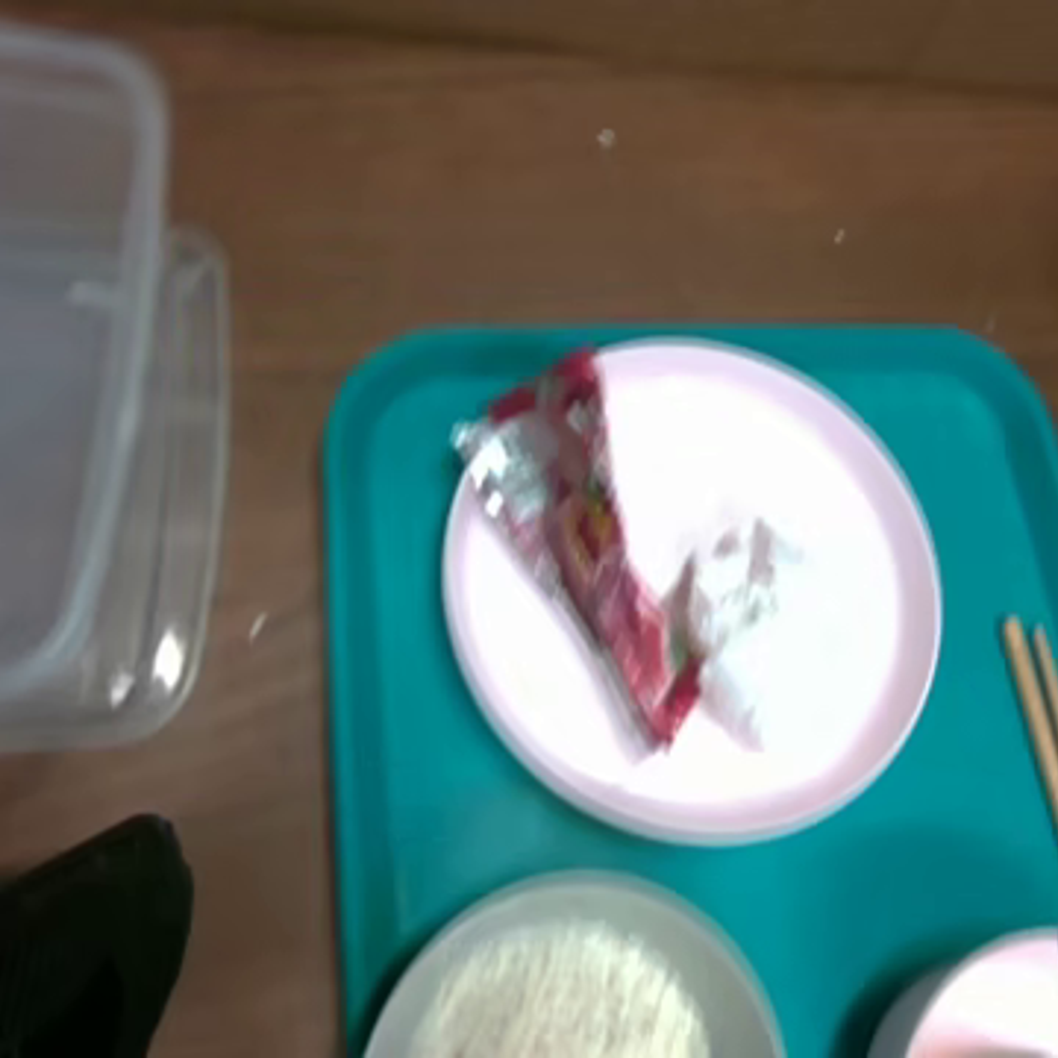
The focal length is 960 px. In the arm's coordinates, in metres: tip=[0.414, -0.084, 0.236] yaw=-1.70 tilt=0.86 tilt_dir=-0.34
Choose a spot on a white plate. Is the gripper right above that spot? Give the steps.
White plate: pixel (736, 442)
Spot straight below the gripper: (450, 892)
Gap right in the image: about 0.098 m
Gap up in the image: about 0.169 m
Image right, in the arm's axes = (cos(yaw), sin(yaw)) = (cos(-1.70), sin(-1.70)) = (-0.129, -0.992)
Image up, in the arm's axes = (-sin(yaw), cos(yaw)) = (0.992, -0.129)
Move = gap right * image right + gap up * image up = 0.098 * (-0.129, -0.992) + 0.169 * (0.992, -0.129) = (0.155, -0.119) m
Target = tip + move = (0.414, -0.084) + (0.155, -0.119) = (0.569, -0.203) m
Distance to move = sqrt(0.155^2 + (-0.119)^2) = 0.195 m
Lined up (within 0.02 m)? 0.195 >= 0.02, so no
